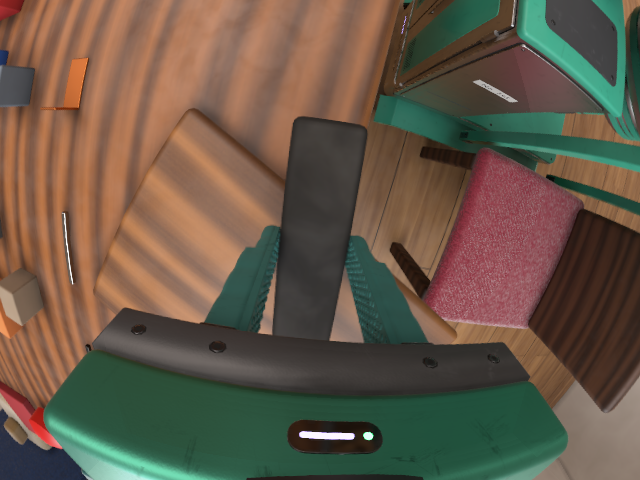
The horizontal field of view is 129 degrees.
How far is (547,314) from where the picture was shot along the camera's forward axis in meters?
0.637

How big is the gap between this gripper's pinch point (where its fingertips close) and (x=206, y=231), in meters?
0.106

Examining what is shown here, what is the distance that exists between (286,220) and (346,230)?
4.2cm

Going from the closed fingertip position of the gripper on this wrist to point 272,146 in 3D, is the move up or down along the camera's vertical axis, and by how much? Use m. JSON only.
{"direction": "up", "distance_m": 0.086}

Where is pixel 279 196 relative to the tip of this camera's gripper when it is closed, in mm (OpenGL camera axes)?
(-29, 41, -29)

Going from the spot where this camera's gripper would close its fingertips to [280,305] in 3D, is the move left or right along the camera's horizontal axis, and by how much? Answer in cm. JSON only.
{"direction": "left", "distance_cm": 2.6}

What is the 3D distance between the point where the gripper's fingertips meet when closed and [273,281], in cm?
7.7

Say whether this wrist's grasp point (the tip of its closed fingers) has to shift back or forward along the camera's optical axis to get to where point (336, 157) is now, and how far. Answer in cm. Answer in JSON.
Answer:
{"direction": "back", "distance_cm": 3.1}

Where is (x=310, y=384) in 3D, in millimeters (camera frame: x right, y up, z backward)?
(-2, -34, -61)

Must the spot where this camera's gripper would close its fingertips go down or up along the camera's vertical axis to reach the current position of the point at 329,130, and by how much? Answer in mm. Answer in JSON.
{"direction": "up", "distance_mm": 74}

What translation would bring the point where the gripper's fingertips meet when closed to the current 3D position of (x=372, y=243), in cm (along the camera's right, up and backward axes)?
(20.6, -0.9, -87.4)

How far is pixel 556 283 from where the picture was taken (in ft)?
2.067

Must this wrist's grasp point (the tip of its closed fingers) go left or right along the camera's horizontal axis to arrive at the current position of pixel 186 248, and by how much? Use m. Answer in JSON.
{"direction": "left", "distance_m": 0.122}

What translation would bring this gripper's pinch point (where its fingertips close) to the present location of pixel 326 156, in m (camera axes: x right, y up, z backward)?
(0.009, 0.058, 0.031)

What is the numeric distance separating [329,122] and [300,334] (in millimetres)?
164

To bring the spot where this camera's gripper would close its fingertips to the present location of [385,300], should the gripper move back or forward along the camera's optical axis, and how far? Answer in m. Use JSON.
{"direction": "back", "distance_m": 0.086}

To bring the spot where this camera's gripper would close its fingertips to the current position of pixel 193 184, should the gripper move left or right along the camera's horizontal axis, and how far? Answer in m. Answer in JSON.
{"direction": "left", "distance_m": 0.106}

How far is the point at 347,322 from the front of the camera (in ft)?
0.932

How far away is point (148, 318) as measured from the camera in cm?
7.1

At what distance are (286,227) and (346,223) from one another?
0.041 metres
